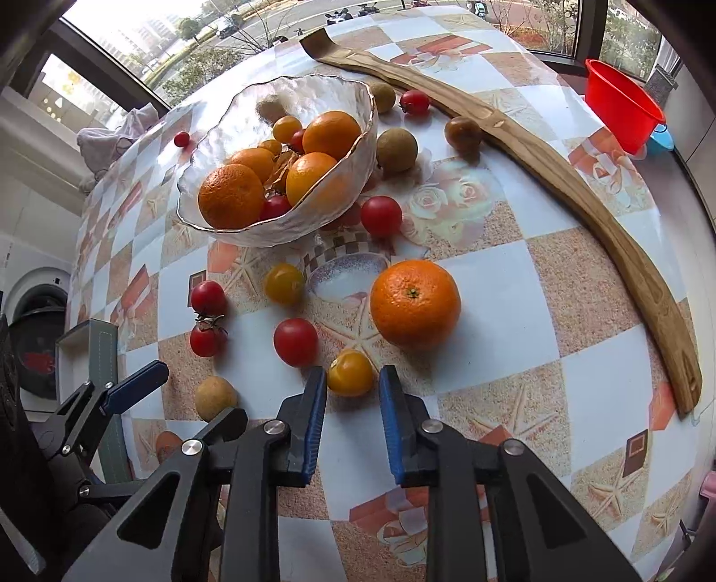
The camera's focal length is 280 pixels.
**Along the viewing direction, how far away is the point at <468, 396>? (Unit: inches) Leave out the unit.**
4.6

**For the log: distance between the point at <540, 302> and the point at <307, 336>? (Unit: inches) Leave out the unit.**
4.6

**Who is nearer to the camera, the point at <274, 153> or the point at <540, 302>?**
point at <540, 302>

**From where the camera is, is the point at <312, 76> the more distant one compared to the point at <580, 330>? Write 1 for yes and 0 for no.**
1

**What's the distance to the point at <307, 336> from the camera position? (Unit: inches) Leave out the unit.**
5.1

